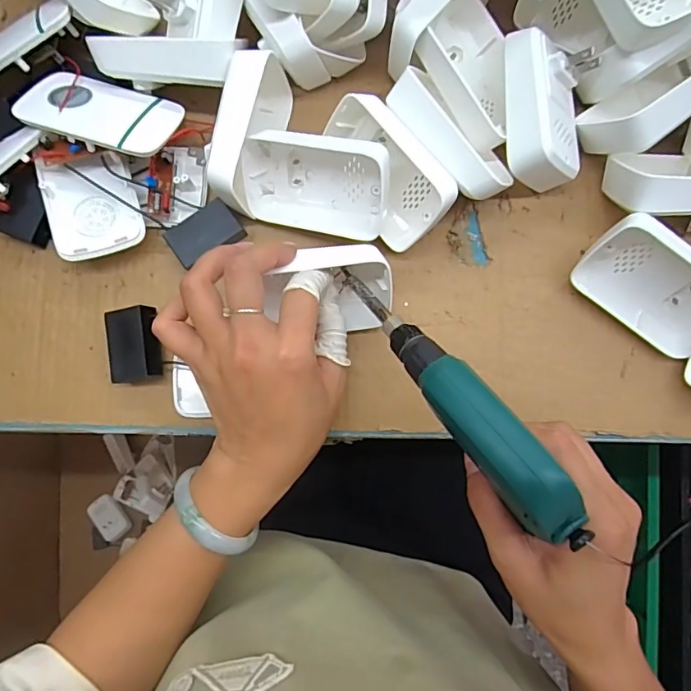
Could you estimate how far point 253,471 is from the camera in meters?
0.28

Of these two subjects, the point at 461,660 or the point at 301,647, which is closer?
the point at 301,647

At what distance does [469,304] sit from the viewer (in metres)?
0.34

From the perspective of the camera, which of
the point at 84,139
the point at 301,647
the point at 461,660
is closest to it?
the point at 301,647

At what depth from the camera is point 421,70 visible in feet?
1.05

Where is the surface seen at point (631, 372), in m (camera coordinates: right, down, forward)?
(0.196, 0.018, 0.336)

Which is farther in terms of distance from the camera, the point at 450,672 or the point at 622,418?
the point at 622,418

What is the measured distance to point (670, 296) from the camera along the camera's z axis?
12.81 inches

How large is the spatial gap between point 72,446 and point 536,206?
3.537ft

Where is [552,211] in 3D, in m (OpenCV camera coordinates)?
(0.147, -0.095, 0.348)

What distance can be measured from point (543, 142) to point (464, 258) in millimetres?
87

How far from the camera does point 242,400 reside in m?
0.27

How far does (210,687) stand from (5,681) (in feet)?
0.51

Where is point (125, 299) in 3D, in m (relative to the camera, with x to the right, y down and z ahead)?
(-0.154, -0.032, 0.344)

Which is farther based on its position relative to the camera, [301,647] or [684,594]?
[684,594]

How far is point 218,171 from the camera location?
29.5cm

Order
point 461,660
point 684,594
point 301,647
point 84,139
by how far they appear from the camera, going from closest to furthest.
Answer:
point 301,647 < point 461,660 < point 84,139 < point 684,594

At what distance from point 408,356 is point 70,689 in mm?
271

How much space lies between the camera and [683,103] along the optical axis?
0.29 metres

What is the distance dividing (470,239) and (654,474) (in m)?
0.60

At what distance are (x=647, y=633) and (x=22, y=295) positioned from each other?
911mm

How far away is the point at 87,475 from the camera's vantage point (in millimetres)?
1102

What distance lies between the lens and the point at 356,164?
31.4 cm
